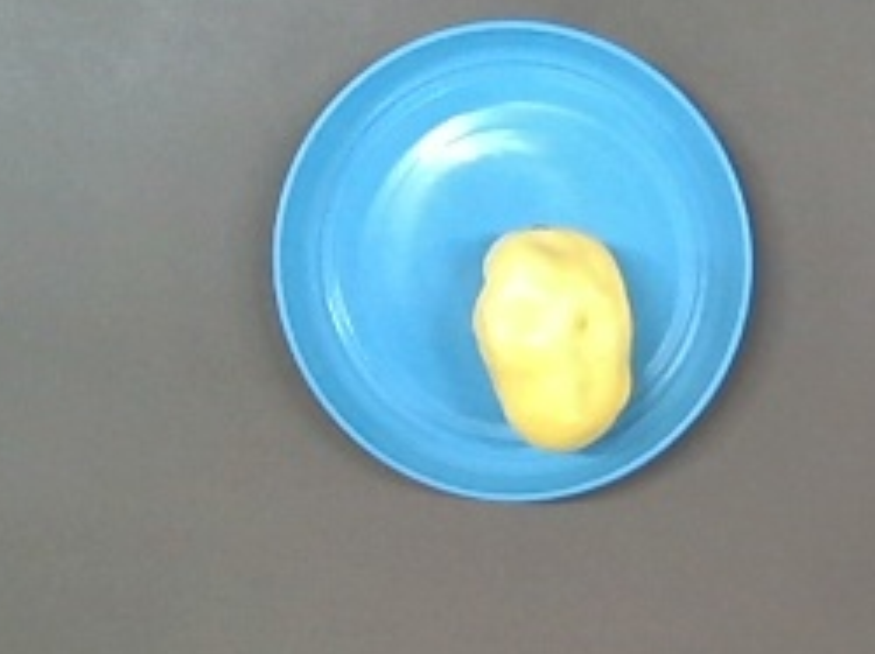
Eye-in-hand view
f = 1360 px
If you rescaled a life-size picture of the potato @ 551,337 to the real size of the plate @ 390,236, would it get smaller?
A. yes
B. no

B. no

Would it be a mistake to say the plate @ 390,236 is smaller than the potato @ 551,337?
A. yes
B. no

A. yes

